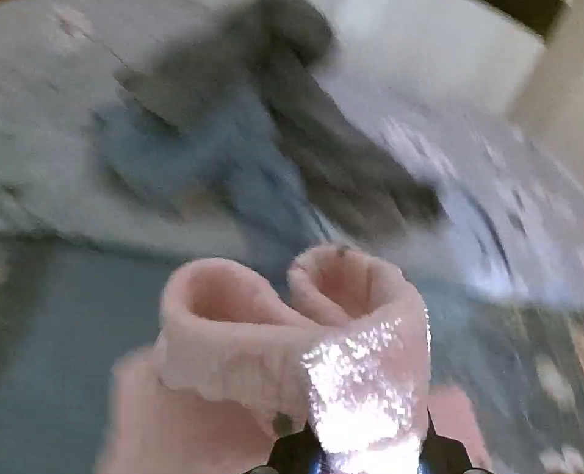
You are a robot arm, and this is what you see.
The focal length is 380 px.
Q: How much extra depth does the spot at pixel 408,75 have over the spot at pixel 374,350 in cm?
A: About 151.7 centimeters.
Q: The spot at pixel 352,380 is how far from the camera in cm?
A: About 8.4 centimeters.
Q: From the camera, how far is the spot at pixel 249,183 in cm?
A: About 46.5 centimeters.
